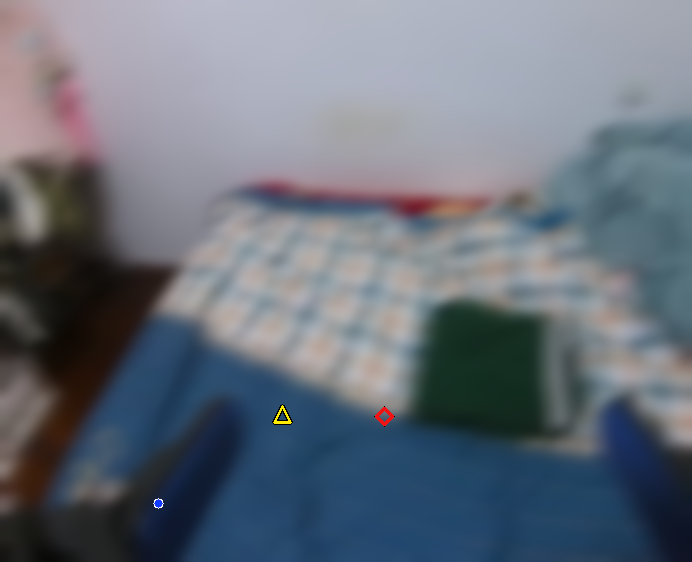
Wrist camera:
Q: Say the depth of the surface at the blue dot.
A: 7.3 centimetres.
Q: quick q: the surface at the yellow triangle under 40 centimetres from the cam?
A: Nope.
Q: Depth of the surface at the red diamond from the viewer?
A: 77.3 centimetres.
